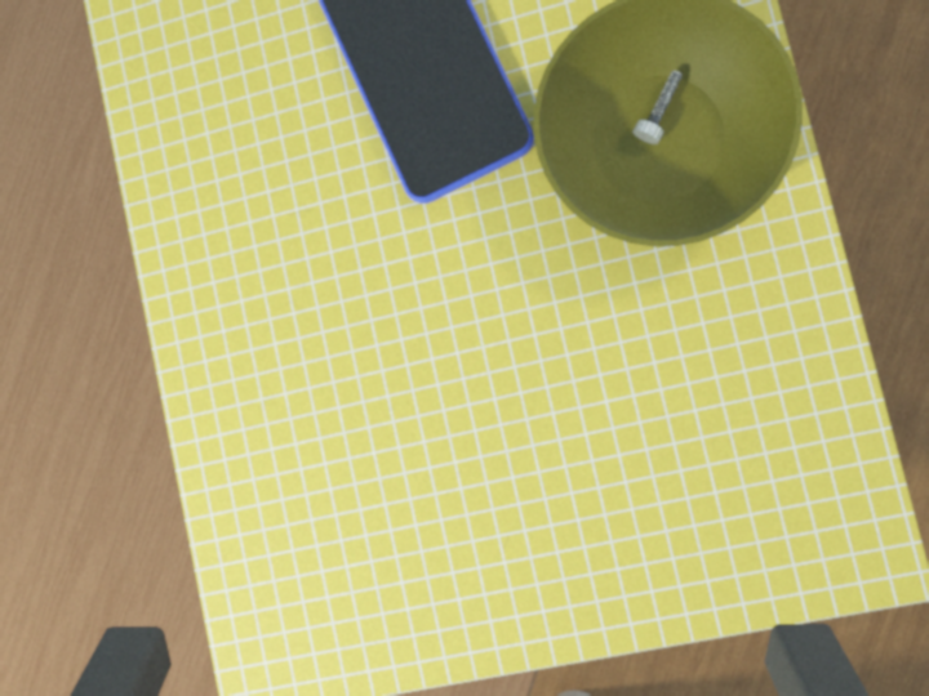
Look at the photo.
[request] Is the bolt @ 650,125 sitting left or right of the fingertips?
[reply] right
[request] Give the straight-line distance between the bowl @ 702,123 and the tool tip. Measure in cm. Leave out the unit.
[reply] 35.5
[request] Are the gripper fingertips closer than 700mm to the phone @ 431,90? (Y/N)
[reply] Y.
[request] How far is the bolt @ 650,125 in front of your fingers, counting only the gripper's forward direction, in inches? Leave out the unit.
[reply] 12.6
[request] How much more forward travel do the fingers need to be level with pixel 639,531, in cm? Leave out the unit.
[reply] 23.9
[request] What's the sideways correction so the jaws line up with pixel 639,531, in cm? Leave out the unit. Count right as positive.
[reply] +9.1
